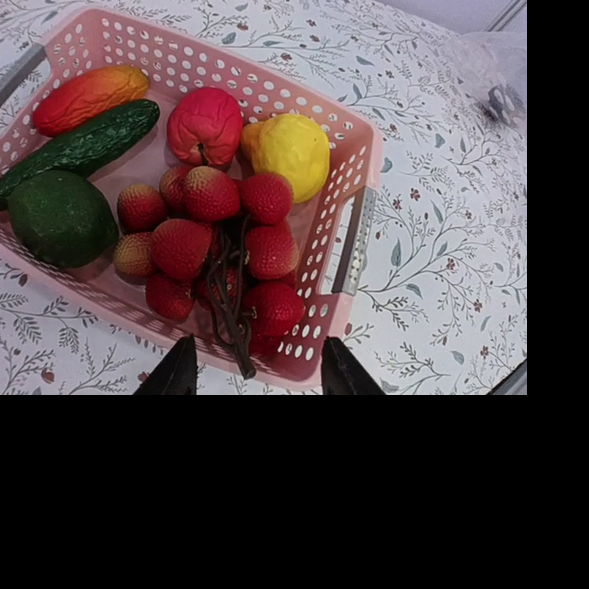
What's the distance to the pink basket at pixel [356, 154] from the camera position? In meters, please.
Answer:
around 0.251 m
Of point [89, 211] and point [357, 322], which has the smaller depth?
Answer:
point [89, 211]
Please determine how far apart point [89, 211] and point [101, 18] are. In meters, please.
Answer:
around 0.179 m
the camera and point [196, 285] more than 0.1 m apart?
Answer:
yes
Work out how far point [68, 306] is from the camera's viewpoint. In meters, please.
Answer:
around 0.198 m
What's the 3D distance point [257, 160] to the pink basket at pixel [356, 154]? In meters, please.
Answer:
around 0.085 m
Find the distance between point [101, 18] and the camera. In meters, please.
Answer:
around 0.219 m
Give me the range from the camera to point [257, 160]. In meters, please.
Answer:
around 0.236 m
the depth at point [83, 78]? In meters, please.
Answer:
around 0.219 m
